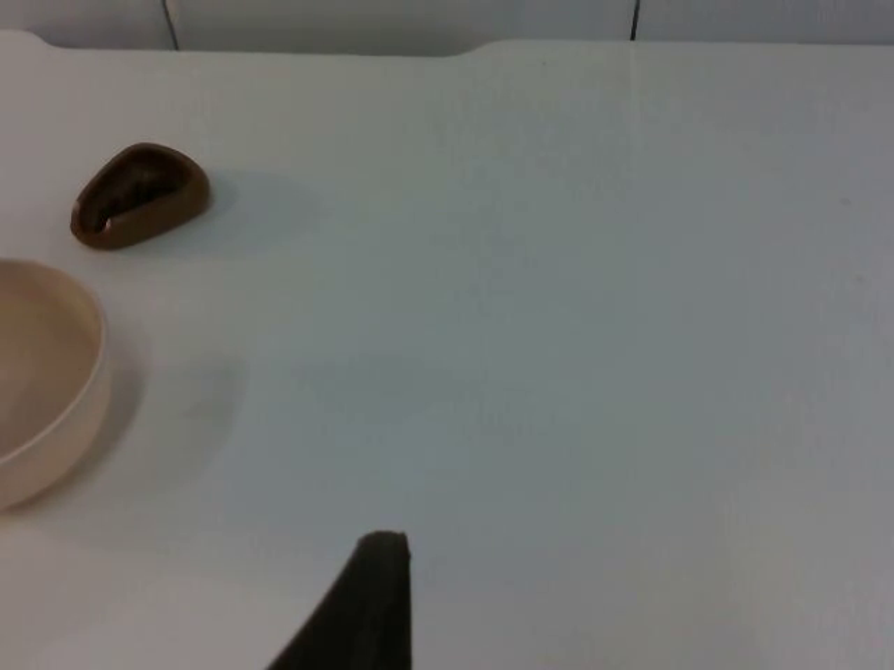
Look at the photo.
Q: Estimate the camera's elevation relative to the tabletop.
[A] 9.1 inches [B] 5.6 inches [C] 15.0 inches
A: [C] 15.0 inches
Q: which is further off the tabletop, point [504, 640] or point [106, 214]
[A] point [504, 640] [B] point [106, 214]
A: [B] point [106, 214]
